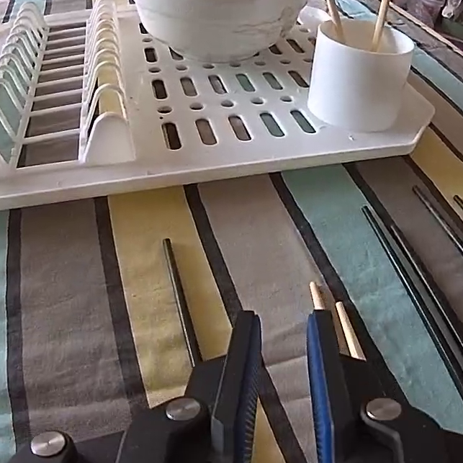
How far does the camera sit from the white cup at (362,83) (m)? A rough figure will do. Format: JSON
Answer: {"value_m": 0.28}
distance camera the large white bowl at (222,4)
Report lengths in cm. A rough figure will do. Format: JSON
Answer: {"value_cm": 29}
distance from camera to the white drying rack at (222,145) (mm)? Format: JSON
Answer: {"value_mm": 273}
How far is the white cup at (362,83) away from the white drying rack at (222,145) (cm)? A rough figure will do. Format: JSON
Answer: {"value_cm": 10}
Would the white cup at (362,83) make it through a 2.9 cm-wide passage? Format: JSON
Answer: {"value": false}
